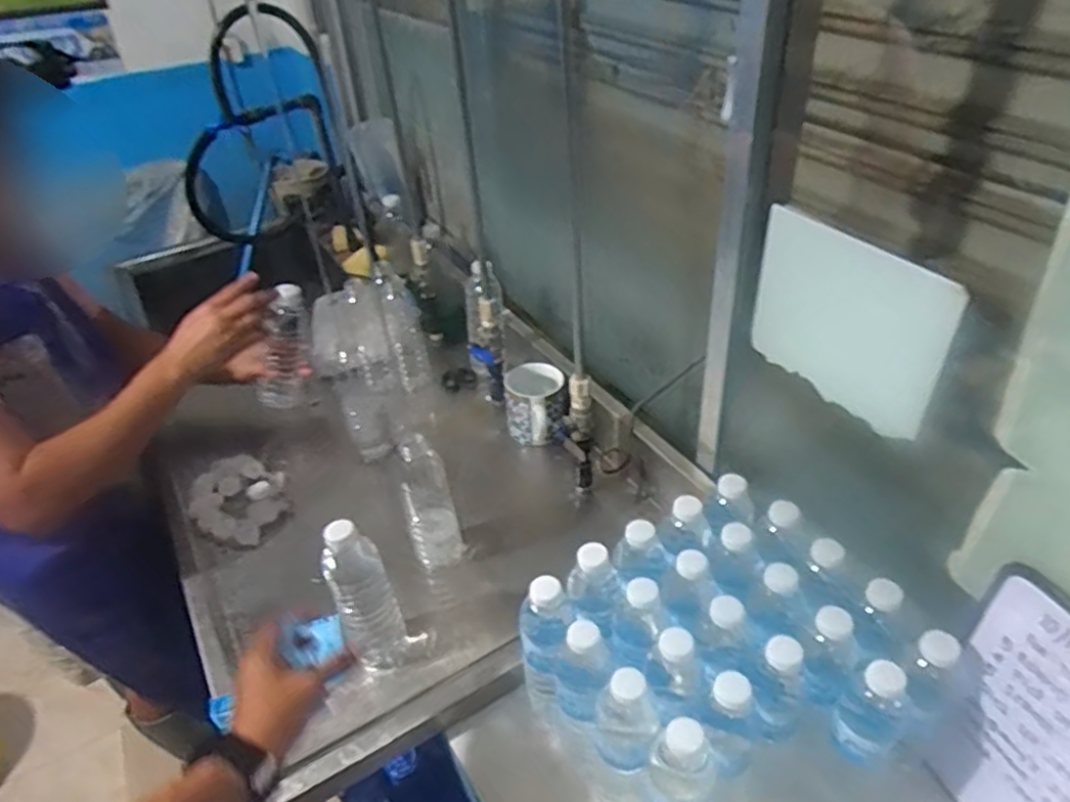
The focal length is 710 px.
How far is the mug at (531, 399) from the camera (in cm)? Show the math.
Endpoints: (534, 362), (534, 447)
Real size ≈ 13.3 cm
Size in the image = 447 - 362 = 85 px
Distance = focal length × real size / size in the image = 710 × 13.3 / 85 = 111.1 cm
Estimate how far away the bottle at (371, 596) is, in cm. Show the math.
Endpoints: (324, 526), (414, 661)
Real size ≈ 17.9 cm
Size in the image = √((414 - 324)² + (661 - 526)²) = 162 px
Distance = focal length × real size / size in the image = 710 × 17.9 / 162 = 78.5 cm
